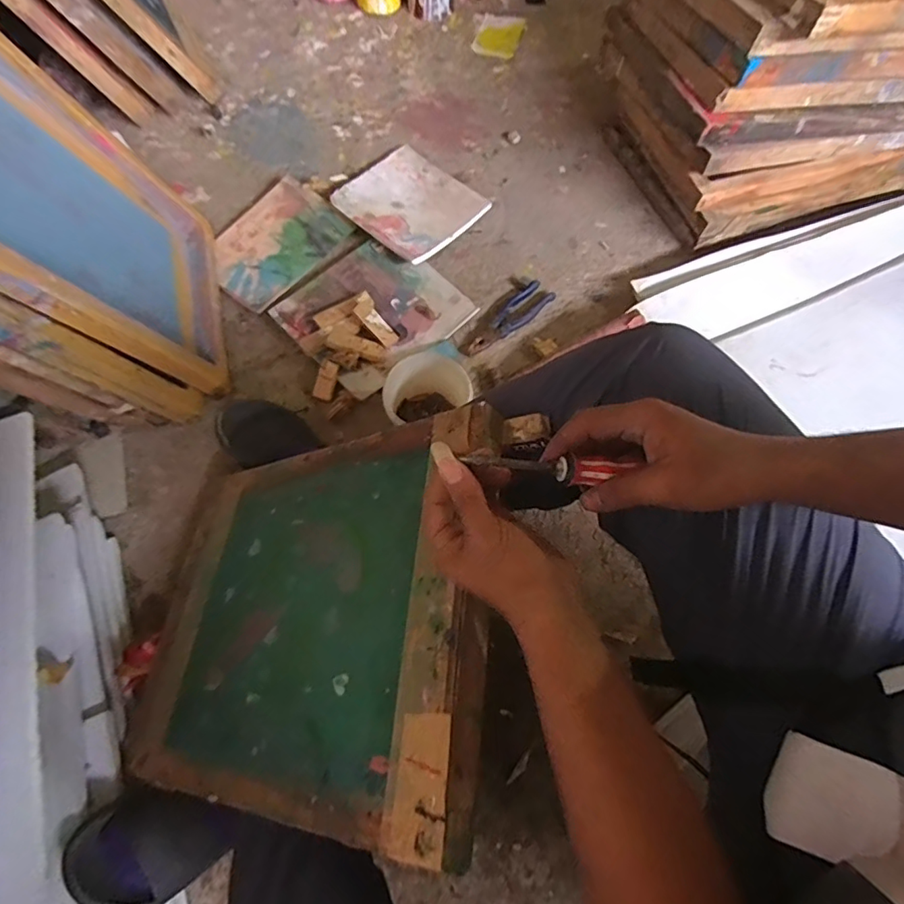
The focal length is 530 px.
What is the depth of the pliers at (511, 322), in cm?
93.1
